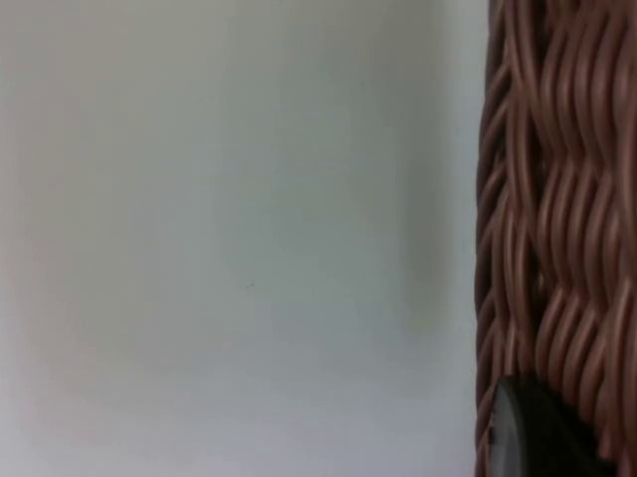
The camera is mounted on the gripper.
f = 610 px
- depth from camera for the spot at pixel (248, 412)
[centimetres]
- 29.8 centimetres
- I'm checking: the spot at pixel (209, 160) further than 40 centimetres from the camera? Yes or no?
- no
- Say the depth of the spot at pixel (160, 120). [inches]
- 10.5 inches
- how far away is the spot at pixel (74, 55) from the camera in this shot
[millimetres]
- 249 millimetres
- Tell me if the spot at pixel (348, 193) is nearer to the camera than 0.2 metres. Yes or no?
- no
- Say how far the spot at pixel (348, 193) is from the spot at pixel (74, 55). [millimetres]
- 139 millimetres
